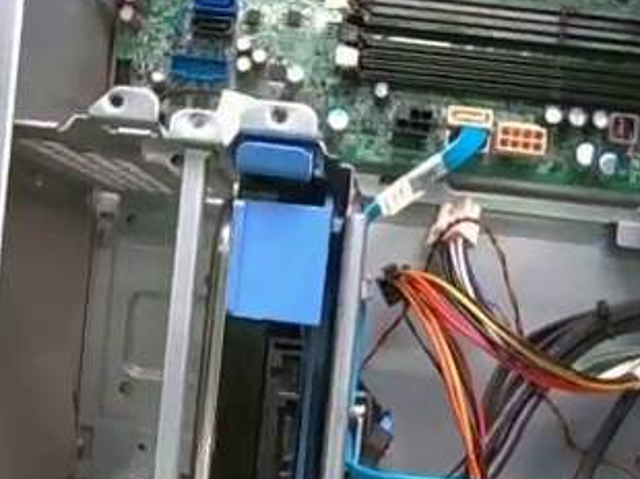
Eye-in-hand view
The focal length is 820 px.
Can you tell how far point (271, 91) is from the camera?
0.331 m
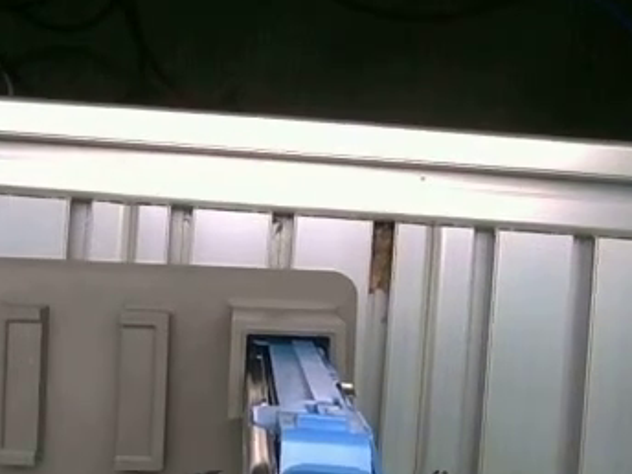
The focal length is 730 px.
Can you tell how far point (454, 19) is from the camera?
1.146 m
